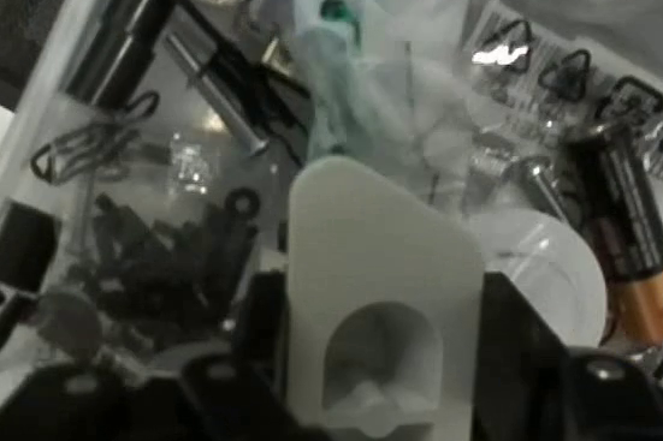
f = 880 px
what length is the battery at <626, 230>
Roughly is fine.
About 49 mm.
